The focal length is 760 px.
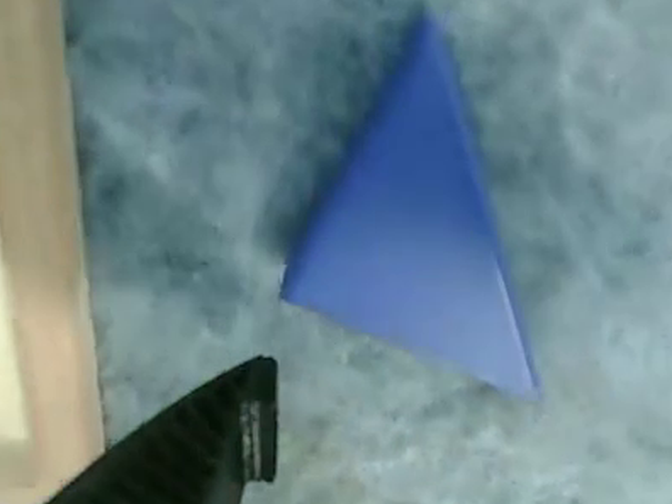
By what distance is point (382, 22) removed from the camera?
103mm

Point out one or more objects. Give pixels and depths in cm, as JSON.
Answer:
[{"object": "dark blue triangle", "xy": [418, 240], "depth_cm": 11.0}]

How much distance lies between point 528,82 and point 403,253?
30mm

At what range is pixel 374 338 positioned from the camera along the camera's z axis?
0.131m

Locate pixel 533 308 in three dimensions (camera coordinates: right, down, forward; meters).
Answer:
(0.033, 0.009, 0.127)

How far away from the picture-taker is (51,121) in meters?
0.102

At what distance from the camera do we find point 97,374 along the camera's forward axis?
0.132 metres

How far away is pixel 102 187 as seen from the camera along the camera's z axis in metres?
0.117

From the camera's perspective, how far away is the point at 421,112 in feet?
0.330

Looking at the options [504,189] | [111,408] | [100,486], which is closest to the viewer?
[100,486]

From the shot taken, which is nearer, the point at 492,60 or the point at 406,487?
the point at 492,60

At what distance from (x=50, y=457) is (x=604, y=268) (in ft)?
0.331

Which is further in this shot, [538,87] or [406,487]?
[406,487]

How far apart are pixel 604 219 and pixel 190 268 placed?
66mm

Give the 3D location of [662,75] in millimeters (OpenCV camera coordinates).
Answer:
(45, -24, 106)

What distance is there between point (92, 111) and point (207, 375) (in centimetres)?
5.1

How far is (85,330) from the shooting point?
12.3 cm

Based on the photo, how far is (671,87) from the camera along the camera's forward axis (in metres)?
0.107
